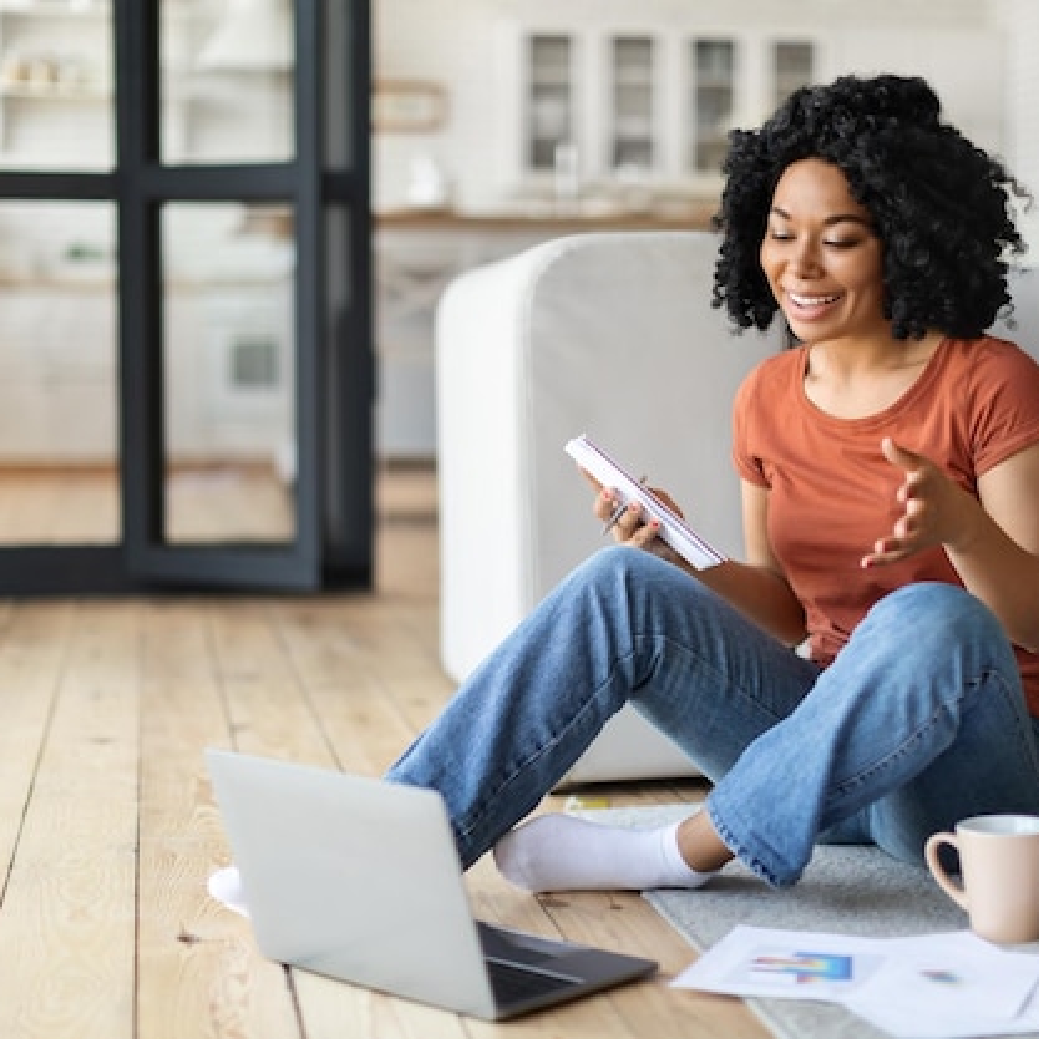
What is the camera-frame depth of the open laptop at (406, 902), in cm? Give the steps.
Edges: (228, 845), (654, 964)
True size across the view ≈ 38.0 cm
Size in pixels = sqrt((654 - 228)^2 + (964 - 845)^2) = 442 px
Focal length ≈ 1970 px
Distance = focal length * true size / size in pixels = 1970 * 38.0 / 442 = 169.4 cm
